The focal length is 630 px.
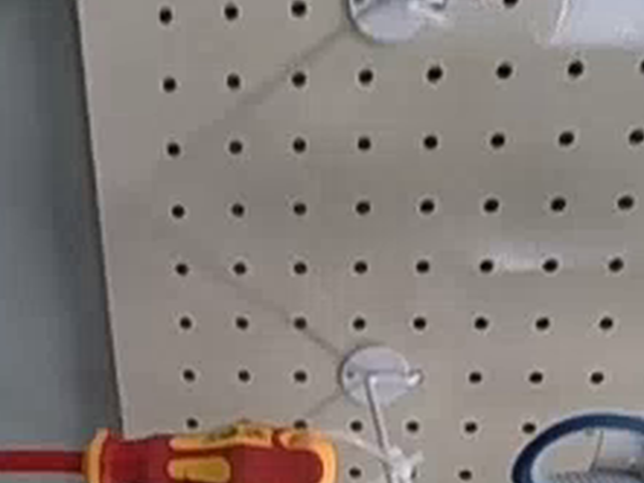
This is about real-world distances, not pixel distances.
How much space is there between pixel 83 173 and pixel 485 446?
252 mm

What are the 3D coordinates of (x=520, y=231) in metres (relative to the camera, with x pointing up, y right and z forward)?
(0.004, 0.088, 0.306)

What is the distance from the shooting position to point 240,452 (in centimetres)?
23.7

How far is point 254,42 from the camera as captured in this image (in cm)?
27.7

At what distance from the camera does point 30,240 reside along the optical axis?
1.069 feet

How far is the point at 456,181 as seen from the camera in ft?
0.979

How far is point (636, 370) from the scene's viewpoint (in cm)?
32.8

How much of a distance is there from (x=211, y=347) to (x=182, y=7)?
161 mm

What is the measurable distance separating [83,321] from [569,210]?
25.3cm

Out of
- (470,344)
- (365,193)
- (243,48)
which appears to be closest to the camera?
(243,48)

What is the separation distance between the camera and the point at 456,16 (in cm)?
27.9

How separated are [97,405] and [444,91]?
0.834ft

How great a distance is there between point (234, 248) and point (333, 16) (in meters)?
0.112

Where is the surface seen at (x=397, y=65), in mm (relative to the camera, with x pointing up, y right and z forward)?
(75, 31, 283)

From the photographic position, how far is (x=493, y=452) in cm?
33.8

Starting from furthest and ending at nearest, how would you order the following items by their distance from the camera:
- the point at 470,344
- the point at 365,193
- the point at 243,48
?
1. the point at 470,344
2. the point at 365,193
3. the point at 243,48

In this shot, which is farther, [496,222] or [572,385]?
[572,385]

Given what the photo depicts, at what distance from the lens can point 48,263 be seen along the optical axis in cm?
33.0

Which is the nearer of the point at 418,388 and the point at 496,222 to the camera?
the point at 496,222

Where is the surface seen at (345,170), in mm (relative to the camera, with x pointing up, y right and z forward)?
(32, 9, 294)

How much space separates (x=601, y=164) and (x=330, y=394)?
0.534ft

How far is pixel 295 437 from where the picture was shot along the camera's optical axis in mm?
245

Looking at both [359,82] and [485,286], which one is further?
[485,286]
